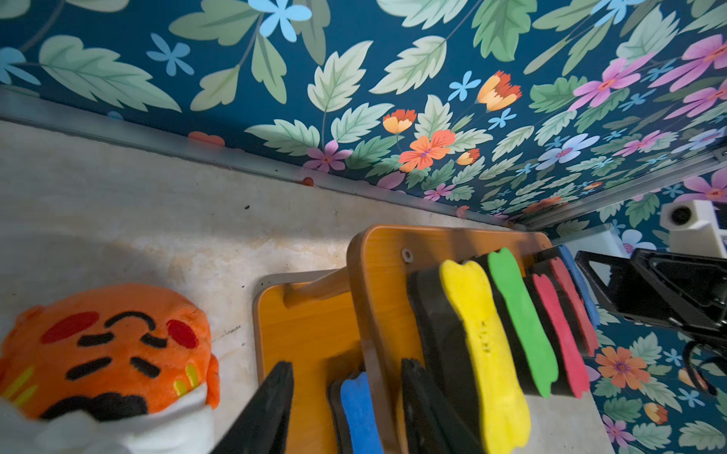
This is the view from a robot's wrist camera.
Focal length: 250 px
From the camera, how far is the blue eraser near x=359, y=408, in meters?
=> approx. 0.216 m
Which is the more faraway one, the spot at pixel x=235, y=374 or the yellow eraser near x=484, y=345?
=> the spot at pixel x=235, y=374
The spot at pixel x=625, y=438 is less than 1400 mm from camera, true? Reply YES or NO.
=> YES
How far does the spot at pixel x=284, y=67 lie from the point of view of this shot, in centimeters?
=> approx. 19.8 cm
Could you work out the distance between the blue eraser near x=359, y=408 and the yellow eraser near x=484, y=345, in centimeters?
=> approx. 15.8 cm
